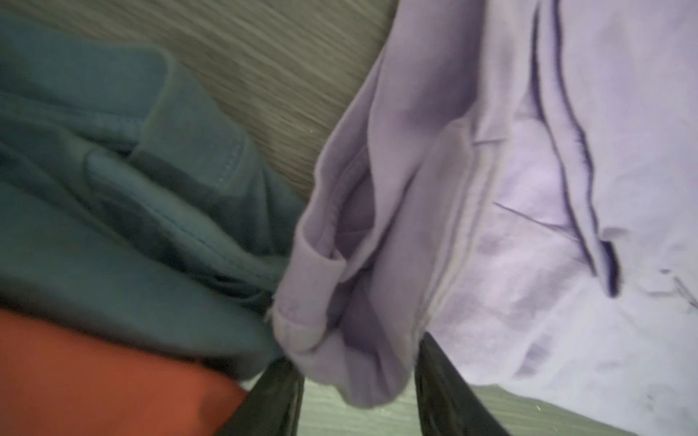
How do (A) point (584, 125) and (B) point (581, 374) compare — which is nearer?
(A) point (584, 125)

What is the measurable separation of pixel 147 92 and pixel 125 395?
0.077 m

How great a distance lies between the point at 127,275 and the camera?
0.063 m

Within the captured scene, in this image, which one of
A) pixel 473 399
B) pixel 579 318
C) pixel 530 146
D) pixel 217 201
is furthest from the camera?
pixel 579 318

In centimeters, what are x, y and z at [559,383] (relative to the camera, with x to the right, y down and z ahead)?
(12.4, 10.1, 15.0)

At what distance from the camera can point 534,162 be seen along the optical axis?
0.364ft

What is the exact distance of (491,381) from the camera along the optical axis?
12.7 cm

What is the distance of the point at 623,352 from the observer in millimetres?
157

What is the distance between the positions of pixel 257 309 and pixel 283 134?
2.44 inches

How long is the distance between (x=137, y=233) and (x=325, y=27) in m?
0.095

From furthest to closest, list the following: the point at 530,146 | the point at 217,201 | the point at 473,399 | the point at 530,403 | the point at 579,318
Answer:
1. the point at 530,403
2. the point at 579,318
3. the point at 530,146
4. the point at 217,201
5. the point at 473,399

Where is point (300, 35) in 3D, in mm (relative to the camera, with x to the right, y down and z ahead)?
(-23, -63, 95)

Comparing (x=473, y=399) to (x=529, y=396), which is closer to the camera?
(x=473, y=399)

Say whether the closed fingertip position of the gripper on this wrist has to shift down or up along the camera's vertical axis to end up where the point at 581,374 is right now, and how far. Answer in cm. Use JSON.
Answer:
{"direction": "down", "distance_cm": 4.7}

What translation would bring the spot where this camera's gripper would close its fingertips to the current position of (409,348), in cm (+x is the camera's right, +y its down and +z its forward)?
(1.8, -0.7, -1.2)

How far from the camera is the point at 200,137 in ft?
0.244

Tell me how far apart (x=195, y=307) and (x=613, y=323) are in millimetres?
217

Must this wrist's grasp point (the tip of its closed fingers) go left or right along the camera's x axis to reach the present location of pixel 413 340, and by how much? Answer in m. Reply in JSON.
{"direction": "right", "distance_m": 0.020}

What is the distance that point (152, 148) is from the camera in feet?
0.245

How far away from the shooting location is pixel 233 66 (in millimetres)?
90

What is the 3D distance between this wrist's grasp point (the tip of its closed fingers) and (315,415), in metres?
0.055

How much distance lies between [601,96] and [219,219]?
0.562 feet

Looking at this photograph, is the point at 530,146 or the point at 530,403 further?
the point at 530,403

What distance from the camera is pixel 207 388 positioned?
0.211 ft

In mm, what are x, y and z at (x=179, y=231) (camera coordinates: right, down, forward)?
(-55, 6, 75)

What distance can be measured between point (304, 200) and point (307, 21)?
6.5 cm

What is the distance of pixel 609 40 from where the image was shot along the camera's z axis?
0.362ft
